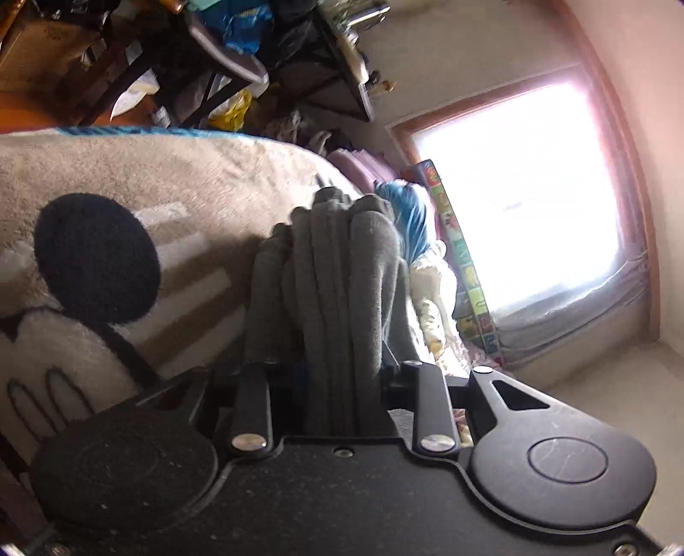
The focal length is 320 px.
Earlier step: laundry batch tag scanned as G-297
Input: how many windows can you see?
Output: one
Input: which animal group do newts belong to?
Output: amphibians
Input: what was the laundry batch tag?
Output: G-297
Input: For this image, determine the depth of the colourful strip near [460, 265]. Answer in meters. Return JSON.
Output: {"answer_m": 1.903}
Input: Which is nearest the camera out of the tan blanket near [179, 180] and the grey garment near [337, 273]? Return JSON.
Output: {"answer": "grey garment"}
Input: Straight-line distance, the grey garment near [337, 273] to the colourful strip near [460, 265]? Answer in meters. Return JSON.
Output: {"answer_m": 1.913}
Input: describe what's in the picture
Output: A black gripper is at a folded grey fabric item on a tan blanket, with a bright window and a cluttered room behind.
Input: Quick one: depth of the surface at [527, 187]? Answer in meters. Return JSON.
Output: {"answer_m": 1.834}
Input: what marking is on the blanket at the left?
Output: It has a large dark round shape with a cartoon-style hand below it.
